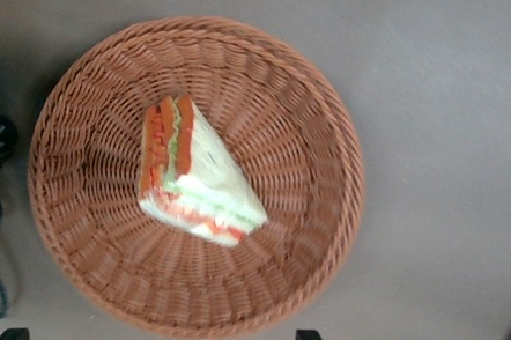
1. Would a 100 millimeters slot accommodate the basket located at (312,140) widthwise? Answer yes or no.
no
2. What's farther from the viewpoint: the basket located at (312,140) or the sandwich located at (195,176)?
the basket
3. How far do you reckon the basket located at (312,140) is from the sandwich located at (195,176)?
14.0 centimeters
